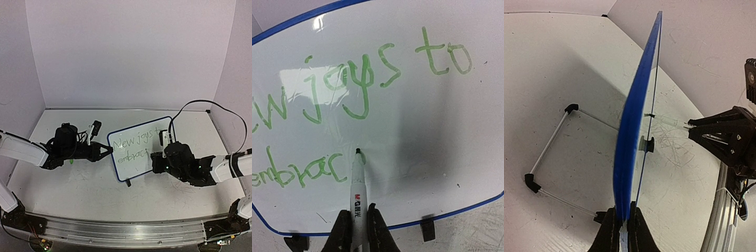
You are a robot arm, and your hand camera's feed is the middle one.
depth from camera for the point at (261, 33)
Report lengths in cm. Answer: 10.0 cm
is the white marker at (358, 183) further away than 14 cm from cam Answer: nope
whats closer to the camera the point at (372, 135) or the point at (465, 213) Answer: the point at (372, 135)
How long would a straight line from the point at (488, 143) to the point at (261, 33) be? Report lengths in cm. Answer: 20.5 cm
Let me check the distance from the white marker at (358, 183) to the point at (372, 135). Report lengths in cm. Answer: 4.0 cm
